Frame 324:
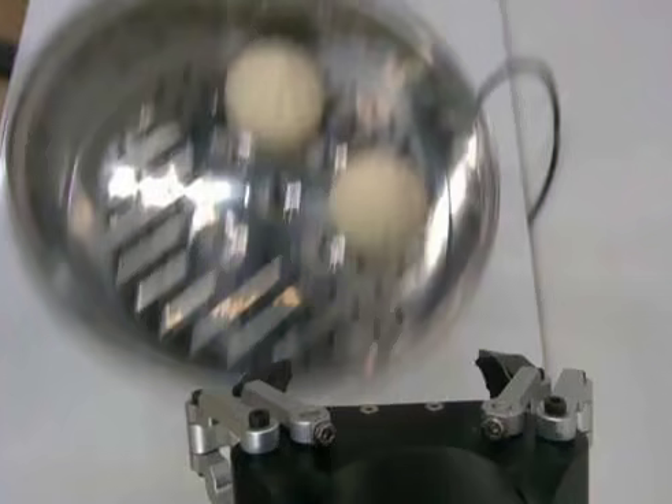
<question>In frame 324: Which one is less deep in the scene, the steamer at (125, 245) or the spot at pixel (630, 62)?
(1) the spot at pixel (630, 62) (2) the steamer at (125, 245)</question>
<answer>2</answer>
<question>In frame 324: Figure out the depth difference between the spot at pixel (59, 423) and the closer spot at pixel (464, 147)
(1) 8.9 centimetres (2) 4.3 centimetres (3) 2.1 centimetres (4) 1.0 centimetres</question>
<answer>1</answer>
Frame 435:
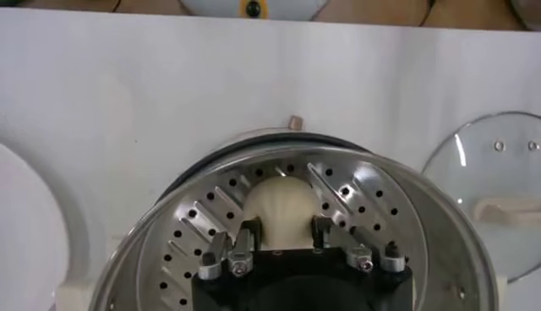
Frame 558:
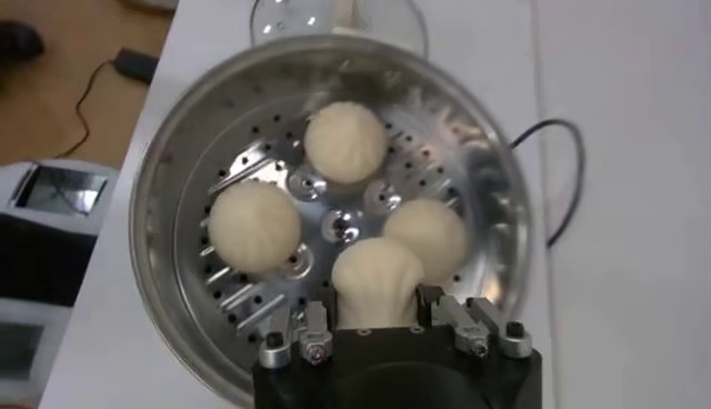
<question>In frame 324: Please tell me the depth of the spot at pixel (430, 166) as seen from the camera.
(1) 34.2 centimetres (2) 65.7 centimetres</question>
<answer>1</answer>
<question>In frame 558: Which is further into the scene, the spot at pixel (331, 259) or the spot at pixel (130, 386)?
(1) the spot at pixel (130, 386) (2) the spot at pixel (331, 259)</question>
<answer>1</answer>
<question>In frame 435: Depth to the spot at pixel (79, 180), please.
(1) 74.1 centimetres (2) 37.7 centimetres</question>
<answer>2</answer>
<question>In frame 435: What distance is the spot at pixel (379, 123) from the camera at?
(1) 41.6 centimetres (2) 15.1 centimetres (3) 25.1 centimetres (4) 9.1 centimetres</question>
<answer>1</answer>
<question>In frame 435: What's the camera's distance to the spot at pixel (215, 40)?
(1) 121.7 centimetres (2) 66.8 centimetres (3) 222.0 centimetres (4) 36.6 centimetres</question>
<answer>4</answer>
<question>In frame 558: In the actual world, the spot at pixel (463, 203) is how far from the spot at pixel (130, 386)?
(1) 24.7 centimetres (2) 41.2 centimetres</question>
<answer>2</answer>
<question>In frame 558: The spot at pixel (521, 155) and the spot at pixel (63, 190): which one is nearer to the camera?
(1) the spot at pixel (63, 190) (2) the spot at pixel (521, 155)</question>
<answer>2</answer>
